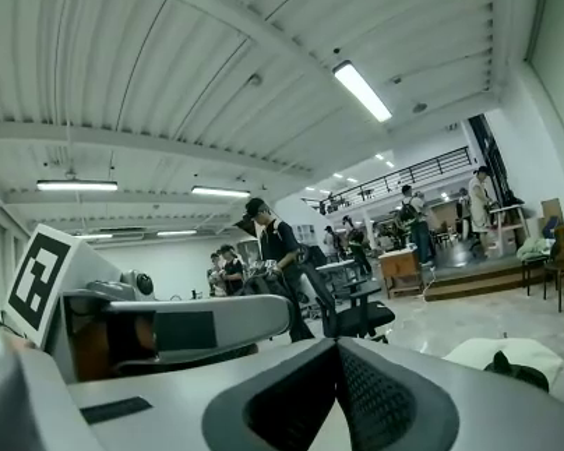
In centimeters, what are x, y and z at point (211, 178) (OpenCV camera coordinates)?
(-137.2, -90.4, 410.9)

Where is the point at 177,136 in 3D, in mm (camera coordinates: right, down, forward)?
(-1404, -1156, 2678)

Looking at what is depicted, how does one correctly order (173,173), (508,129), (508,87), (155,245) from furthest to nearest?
(155,245) > (173,173) > (508,129) > (508,87)

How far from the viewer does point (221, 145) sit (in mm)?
3139

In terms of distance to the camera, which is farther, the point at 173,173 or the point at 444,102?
the point at 173,173

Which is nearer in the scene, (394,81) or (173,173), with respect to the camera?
(394,81)

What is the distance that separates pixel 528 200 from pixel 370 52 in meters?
3.266

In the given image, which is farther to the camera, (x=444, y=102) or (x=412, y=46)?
(x=444, y=102)

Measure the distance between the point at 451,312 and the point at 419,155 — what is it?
5078mm

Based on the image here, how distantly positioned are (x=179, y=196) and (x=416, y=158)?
6.258 meters

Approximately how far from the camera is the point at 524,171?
1786mm

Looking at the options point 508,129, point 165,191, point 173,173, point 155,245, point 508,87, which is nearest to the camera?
point 508,87

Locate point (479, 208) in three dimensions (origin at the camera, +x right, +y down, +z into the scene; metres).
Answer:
(3.165, -0.314, 2.465)

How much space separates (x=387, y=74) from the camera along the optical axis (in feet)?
6.413

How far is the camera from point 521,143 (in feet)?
5.307

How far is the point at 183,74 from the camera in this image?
1.775 m

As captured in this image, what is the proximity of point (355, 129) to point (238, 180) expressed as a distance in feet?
8.299

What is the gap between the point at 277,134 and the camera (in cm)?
307.7

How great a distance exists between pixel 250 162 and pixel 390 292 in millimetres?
3261

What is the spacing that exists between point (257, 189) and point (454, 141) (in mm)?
5884

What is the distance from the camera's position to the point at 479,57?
4.655ft

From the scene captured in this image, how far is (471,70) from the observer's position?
64.76 inches

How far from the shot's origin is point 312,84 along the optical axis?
7.003 feet
